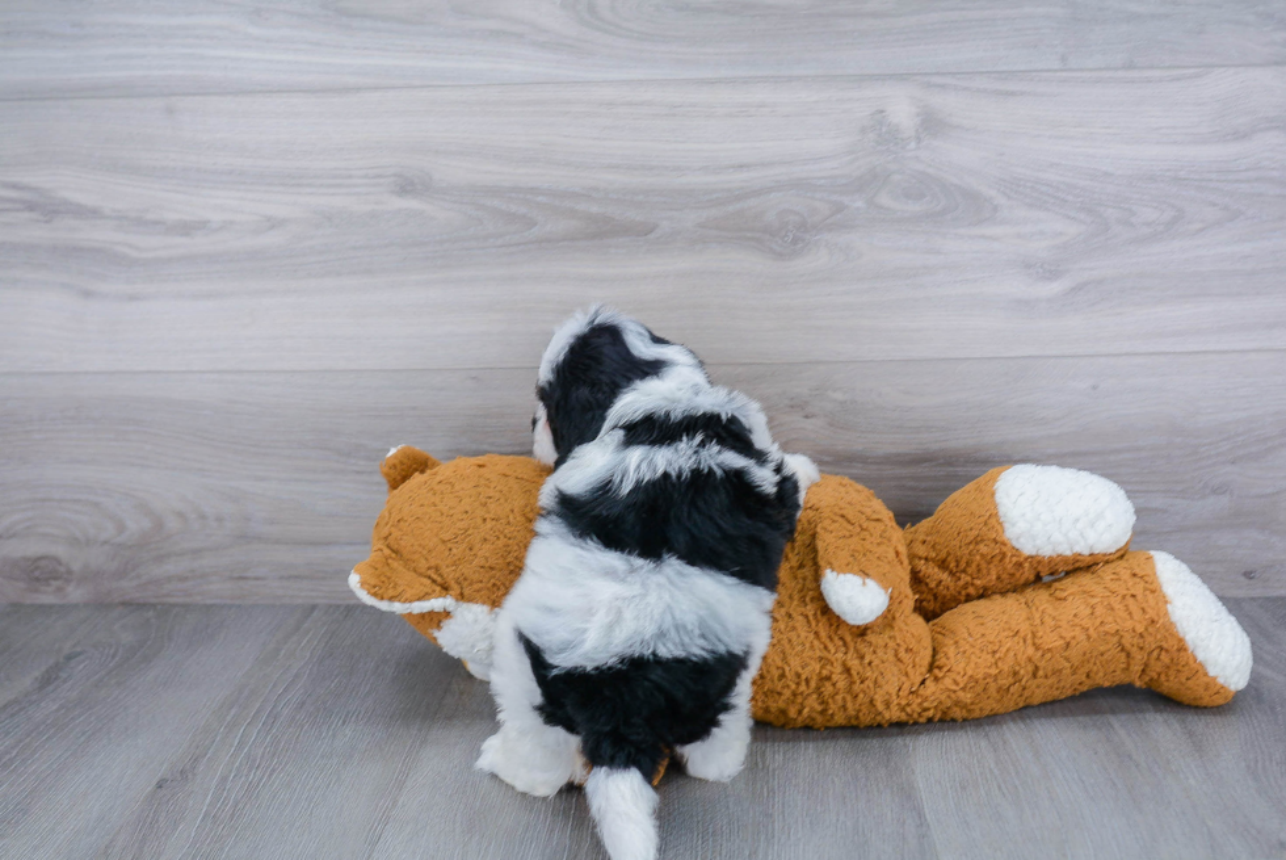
The camera sees the brown stuffed animal at a depth of 70 cm.
The distance from the camera to the spot at pixel (477, 600) is 74 cm.
In the real scene, the spot at pixel (614, 206) and the brown stuffed animal at pixel (861, 591) are separated by 31 cm, point to point.
The camera's distance to the spot at pixel (614, 206) comes out to 82 cm.
Looking through the camera, the spot at pixel (1030, 275) is about 82 cm away.
The spot at pixel (486, 579) sits 73 cm from the camera.
The 3D distance between the spot at pixel (477, 600) and the spot at pixel (1030, 275) comes to 42 cm.
